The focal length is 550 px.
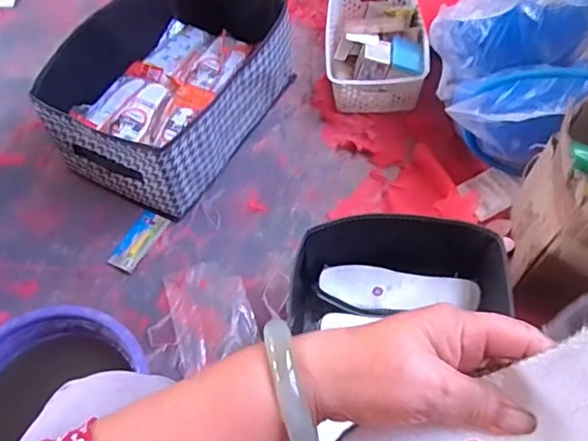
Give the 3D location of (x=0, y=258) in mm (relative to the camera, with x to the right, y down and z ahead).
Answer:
(-548, 73, 1025)

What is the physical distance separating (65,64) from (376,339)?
0.929m

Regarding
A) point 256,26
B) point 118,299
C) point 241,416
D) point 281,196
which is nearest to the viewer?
point 241,416

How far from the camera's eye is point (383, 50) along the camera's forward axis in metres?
1.103

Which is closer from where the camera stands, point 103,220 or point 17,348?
point 17,348

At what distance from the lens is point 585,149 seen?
79.4cm

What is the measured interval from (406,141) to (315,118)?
0.621 feet

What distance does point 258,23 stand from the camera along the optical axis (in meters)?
1.178

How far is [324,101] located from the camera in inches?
45.68

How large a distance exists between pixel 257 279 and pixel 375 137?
38.4 cm

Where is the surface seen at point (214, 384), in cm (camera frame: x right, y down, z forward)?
(-4.1, 8.5, 28.0)

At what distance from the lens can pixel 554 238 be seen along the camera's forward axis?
2.457 ft

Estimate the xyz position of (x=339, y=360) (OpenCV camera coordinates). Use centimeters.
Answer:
(2.2, 7.0, 27.1)

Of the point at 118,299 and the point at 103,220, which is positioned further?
the point at 103,220

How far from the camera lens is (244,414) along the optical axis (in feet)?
0.879

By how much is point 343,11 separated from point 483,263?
71.4 cm

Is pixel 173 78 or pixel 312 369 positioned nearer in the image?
pixel 312 369

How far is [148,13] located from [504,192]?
30.76 inches

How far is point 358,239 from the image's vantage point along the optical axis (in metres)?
0.804

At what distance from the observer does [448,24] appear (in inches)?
34.76

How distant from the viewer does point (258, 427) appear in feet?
0.882

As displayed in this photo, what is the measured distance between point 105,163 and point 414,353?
839mm

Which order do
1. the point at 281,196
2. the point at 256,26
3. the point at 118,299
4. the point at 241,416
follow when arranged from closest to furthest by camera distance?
1. the point at 241,416
2. the point at 118,299
3. the point at 281,196
4. the point at 256,26
